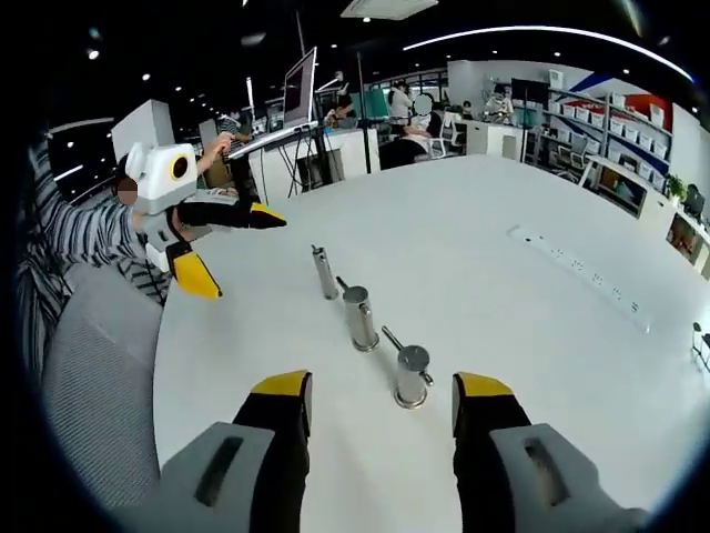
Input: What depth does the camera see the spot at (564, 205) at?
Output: Approximately 17 in
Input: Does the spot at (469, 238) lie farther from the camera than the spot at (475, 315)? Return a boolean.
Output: True
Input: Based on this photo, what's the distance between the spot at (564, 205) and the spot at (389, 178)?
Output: Approximately 19 in
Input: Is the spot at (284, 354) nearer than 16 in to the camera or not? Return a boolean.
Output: True
